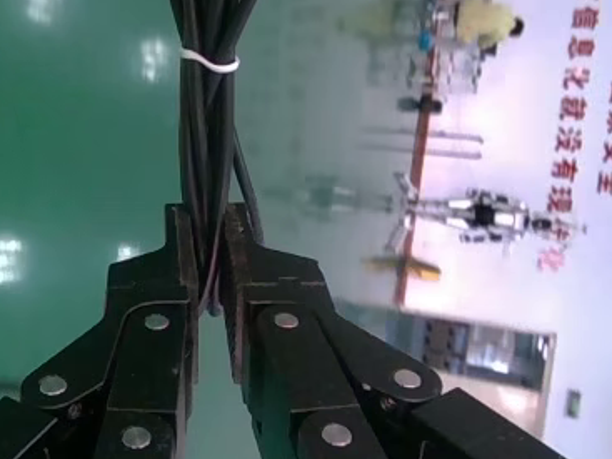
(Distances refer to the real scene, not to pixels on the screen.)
| dist the spot at [292, 317] to the spot at [347, 368] | 15 millimetres |
| greater camera distance (the spot at [347, 368], the spot at [444, 24]) | The spot at [444, 24] |
| closer to camera (the spot at [517, 322] vs the spot at [45, 429]) | The spot at [45, 429] |
| 3D dist the spot at [45, 429] to the spot at [444, 24] | 4359 millimetres |
| distance from camera to the spot at [115, 368] | 102 millimetres |
| the spot at [154, 336] depth value | 111 millimetres |
